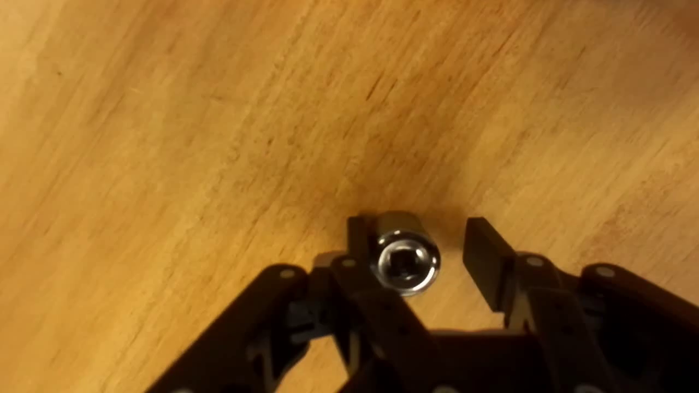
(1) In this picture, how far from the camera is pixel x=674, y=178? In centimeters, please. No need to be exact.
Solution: Pixel x=674, y=178 sits 17 centimeters from the camera.
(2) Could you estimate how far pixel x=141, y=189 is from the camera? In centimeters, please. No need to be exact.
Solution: The distance from the camera to pixel x=141, y=189 is 17 centimeters.
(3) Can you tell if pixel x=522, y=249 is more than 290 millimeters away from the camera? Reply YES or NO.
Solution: NO
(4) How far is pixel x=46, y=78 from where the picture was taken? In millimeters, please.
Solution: Seen from the camera, pixel x=46, y=78 lies at a depth of 157 millimeters.
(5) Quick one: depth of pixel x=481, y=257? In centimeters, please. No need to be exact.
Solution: From the lens, pixel x=481, y=257 is about 15 centimeters away.
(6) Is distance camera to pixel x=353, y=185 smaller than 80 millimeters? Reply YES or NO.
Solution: NO
